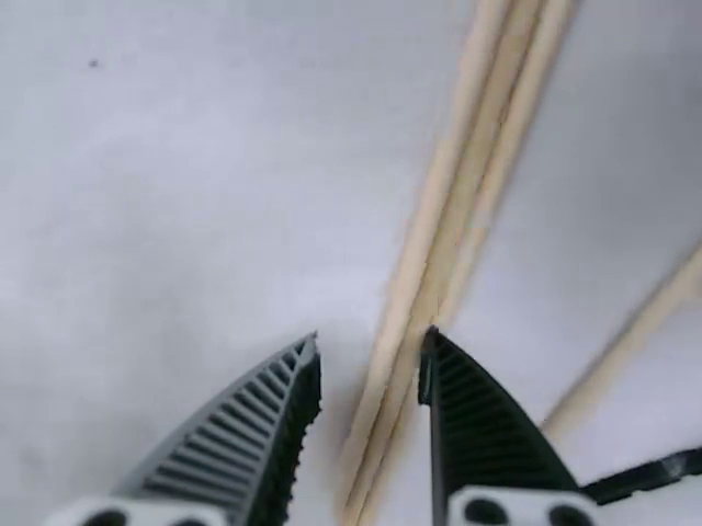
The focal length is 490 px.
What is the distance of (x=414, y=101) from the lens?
106mm

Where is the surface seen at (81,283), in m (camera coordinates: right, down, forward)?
(-0.068, 0.004, 0.124)

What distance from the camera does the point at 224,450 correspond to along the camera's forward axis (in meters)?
0.089

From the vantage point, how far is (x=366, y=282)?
0.126 metres

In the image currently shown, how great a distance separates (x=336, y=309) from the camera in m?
0.129

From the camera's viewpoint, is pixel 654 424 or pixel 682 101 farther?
pixel 654 424

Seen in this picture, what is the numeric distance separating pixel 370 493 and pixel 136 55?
140mm

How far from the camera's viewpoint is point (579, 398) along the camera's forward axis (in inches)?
5.66

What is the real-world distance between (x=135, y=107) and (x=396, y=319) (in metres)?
0.079

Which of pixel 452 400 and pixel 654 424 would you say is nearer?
pixel 452 400

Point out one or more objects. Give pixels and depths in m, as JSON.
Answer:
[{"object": "single stick", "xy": [631, 341], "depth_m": 0.135}]

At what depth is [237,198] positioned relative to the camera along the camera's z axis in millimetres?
115

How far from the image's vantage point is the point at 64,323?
129 millimetres

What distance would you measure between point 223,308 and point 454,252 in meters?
0.061

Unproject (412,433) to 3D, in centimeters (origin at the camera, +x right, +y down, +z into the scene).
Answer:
(1.8, 5.1, 15.0)

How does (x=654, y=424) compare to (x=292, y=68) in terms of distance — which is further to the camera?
(x=654, y=424)

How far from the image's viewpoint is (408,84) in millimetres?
105

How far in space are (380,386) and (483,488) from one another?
0.061 meters
